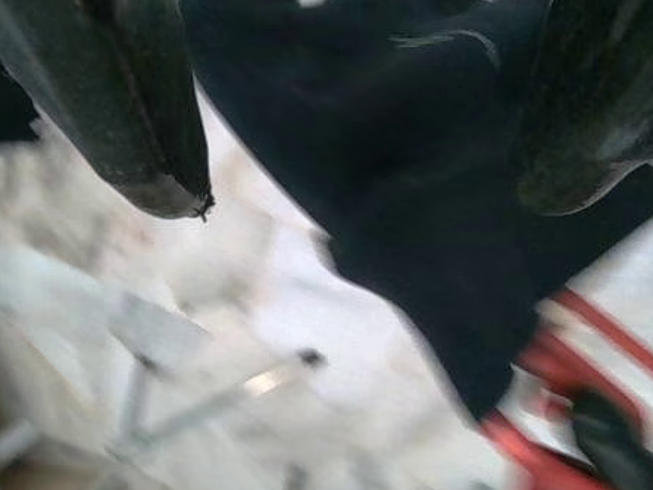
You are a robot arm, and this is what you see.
Q: dist point x=565, y=171 to point x=125, y=183?
[A] 1.2 in [B] 2.4 in [C] 0.3 in [D] 0.6 in
A: [B] 2.4 in
Q: What's the camera's distance to point x=643, y=153?
[A] 2.0 in [B] 3.1 in
A: [B] 3.1 in
Q: Say which is more distant from the camera: point x=125, y=183 or point x=230, y=314.
[A] point x=230, y=314 [B] point x=125, y=183
A: [A] point x=230, y=314
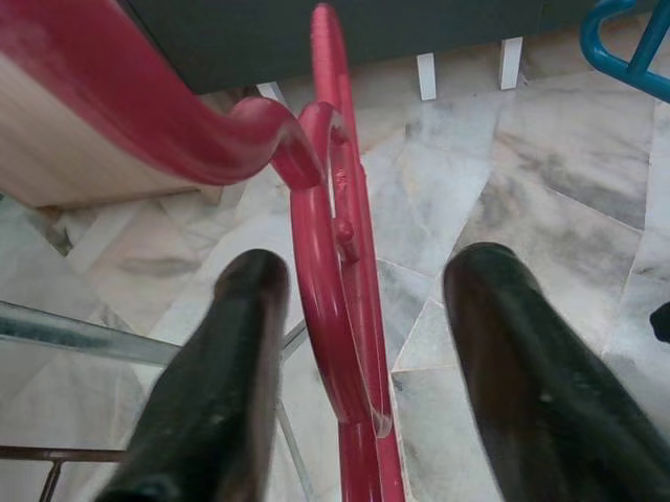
Q: dist point x=333, y=306 to point x=363, y=209?
[A] 3.4 in [B] 5.7 in
A: [A] 3.4 in
Q: What's the camera's distance to point x=108, y=39?
[A] 2.4 in [B] 5.0 in [C] 1.1 in
A: [A] 2.4 in
Q: Say which is more distant from the camera: point x=333, y=306 or point x=363, y=209.
[A] point x=363, y=209 [B] point x=333, y=306
A: [A] point x=363, y=209
